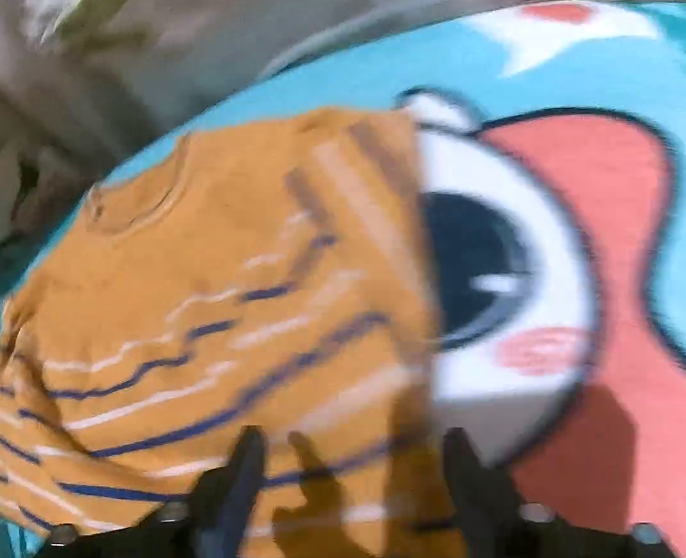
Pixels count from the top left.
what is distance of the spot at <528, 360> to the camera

157 millimeters

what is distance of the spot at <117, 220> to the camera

295 millimeters

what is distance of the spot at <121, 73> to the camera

264 millimeters

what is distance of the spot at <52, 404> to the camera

215 millimeters

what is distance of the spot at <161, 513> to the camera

71 millimeters

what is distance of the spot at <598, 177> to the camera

175 millimeters

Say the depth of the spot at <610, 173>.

174 millimeters

